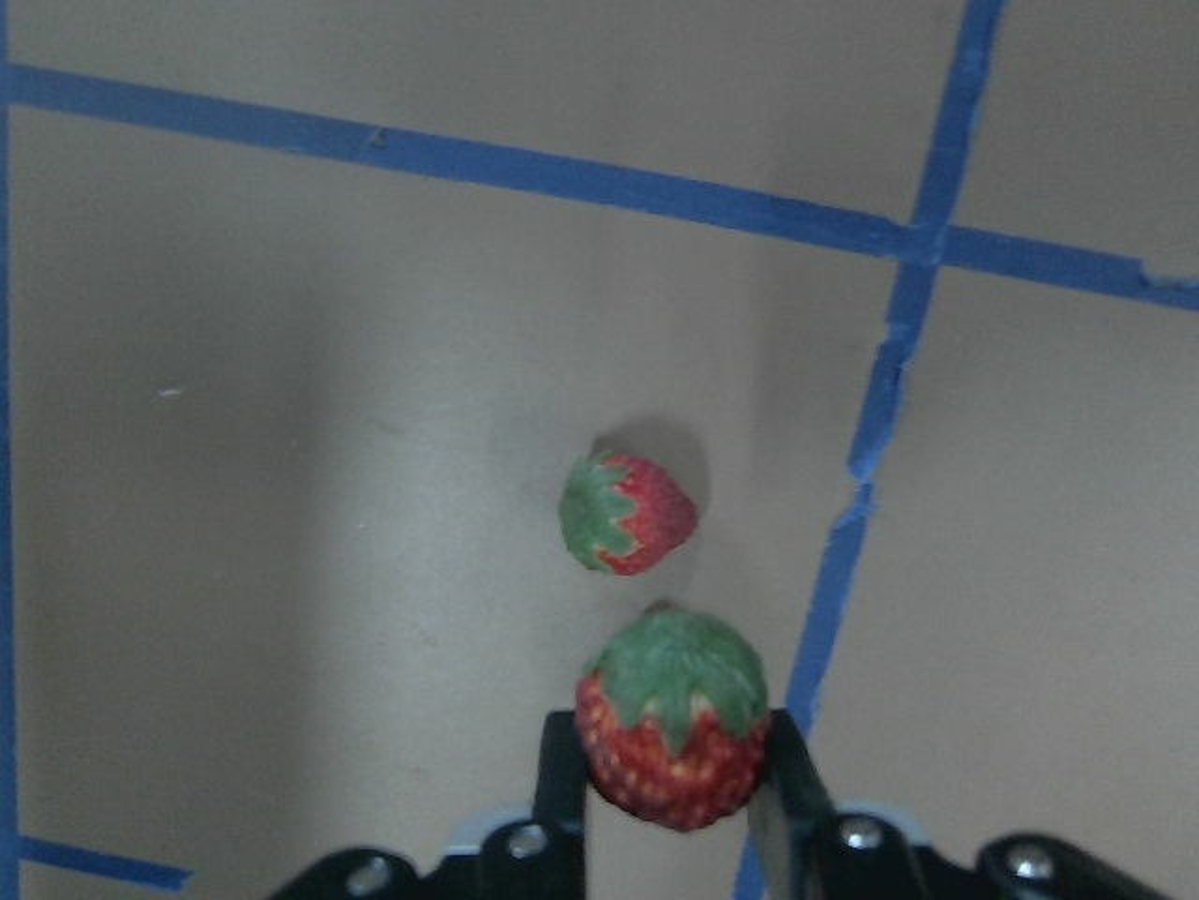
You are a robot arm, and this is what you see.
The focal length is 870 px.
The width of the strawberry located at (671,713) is 0.032 m.
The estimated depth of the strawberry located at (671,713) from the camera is 0.135 m.
